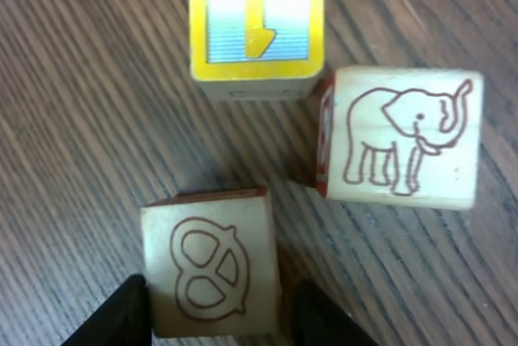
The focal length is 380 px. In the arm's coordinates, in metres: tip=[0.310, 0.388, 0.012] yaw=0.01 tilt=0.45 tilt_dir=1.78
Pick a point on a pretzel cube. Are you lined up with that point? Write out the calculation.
Pretzel cube: pixel (209, 263)
Spot straight below the gripper: (230, 296)
Offset right in the image ≈ -0.004 m
Offset up in the image ≈ 0.011 m
Image right, in the arm's axes = (cos(yaw), sin(yaw)) = (cos(0.01), sin(0.01)) = (1.000, 0.010)
Image up, in the arm's axes = (-sin(yaw), cos(yaw)) = (-0.010, 1.000)
Move = offset right × image right + offset up × image up = -0.004 × (1.000, 0.010) + 0.011 × (-0.010, 1.000) = (-0.004, 0.011) m
New position = tip + move = (0.310, 0.388) + (-0.004, 0.011) = (0.306, 0.399) m
Length of the move = √((-0.004)² + 0.011²) = 0.012 m
Lined up (within 0.02 m)? 0.012 < 0.02, so yes
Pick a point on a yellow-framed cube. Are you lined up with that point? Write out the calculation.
Yellow-framed cube: pixel (257, 21)
Spot straight below the gripper: (230, 296)
Offset right in the image ≈ 0.007 m
Offset up in the image ≈ 0.064 m
Image right, in the arm's axes = (cos(yaw), sin(yaw)) = (cos(0.01), sin(0.01)) = (1.000, 0.010)
Image up, in the arm's axes = (-sin(yaw), cos(yaw)) = (-0.010, 1.000)
Move = offset right × image right + offset up × image up = 0.007 × (1.000, 0.010) + 0.064 × (-0.010, 1.000) = (0.006, 0.064) m
New position = tip + move = (0.310, 0.388) + (0.006, 0.064) = (0.316, 0.452) m
Length of the move = √(0.006² + 0.064²) = 0.064 m
Lined up (within 0.02 m)? 0.064 ≥ 0.02, so no
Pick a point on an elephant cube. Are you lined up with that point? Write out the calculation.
Elephant cube: pixel (400, 138)
Spot straight below the gripper: (230, 296)
Offset right in the image ≈ 0.036 m
Offset up in the image ≈ 0.039 m
Image right, in the arm's axes = (cos(yaw), sin(yaw)) = (cos(0.01), sin(0.01)) = (1.000, 0.010)
Image up, in the arm's axes = (-sin(yaw), cos(yaw)) = (-0.010, 1.000)
Move = offset right × image right + offset up × image up = 0.036 × (1.000, 0.010) + 0.039 × (-0.010, 1.000) = (0.036, 0.039) m
New position = tip + move = (0.310, 0.388) + (0.036, 0.039) = (0.346, 0.427) m
Length of the move = √(0.036² + 0.039²) = 0.053 m
Lined up (within 0.02 m)? 0.053 ≥ 0.02, so no
